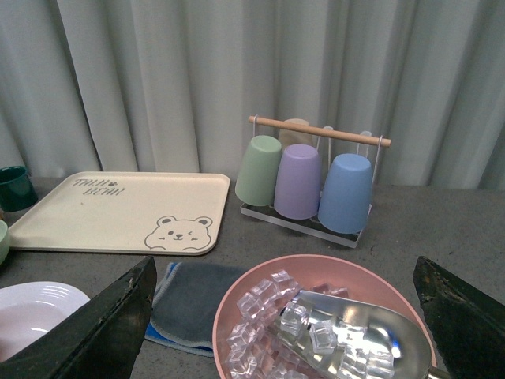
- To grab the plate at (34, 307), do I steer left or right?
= left
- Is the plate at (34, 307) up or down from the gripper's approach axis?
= down
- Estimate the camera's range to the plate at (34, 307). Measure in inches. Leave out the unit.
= 16.0
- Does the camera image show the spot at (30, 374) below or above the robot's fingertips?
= below
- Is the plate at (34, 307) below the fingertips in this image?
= yes
